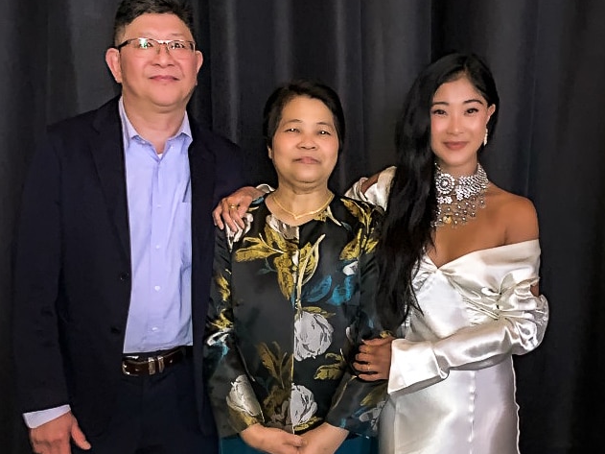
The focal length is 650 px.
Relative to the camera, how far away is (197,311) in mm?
1404

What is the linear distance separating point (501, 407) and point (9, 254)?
142 cm

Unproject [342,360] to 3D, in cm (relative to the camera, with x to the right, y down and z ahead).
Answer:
(8, 28, 136)

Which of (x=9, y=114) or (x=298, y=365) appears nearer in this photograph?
(x=298, y=365)

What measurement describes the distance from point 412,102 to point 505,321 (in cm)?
52

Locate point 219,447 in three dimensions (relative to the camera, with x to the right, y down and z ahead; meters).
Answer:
(-0.19, 0.51, 1.50)

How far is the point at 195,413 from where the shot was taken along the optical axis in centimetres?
153

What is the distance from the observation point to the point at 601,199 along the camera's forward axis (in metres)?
1.99

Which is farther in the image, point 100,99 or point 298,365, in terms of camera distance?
point 100,99

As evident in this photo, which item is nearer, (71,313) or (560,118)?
(71,313)

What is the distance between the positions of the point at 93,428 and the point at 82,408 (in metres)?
0.05

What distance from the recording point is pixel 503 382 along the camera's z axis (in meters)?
1.45

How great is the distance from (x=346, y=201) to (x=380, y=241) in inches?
4.5

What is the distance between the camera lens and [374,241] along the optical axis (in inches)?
54.6

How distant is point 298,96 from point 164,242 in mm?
434

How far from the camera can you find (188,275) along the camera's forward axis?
1.46 meters

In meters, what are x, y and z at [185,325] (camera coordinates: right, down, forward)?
(-0.27, 0.23, 1.48)

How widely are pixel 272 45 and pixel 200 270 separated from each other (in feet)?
2.57

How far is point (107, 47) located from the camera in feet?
5.80

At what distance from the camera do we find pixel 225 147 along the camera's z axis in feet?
5.06

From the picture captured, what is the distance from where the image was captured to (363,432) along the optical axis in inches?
53.6
